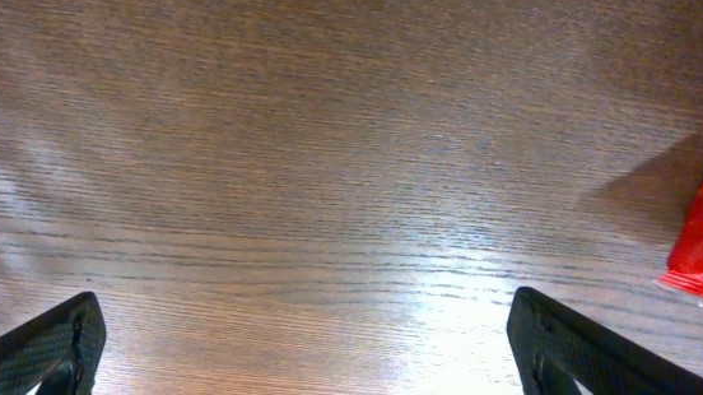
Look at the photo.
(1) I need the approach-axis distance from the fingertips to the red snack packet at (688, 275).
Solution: 7.5 centimetres in the pointing direction.
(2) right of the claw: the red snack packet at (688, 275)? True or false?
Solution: true
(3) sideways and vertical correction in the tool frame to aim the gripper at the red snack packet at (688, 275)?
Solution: Go 17.3 centimetres right and 5.4 centimetres down.
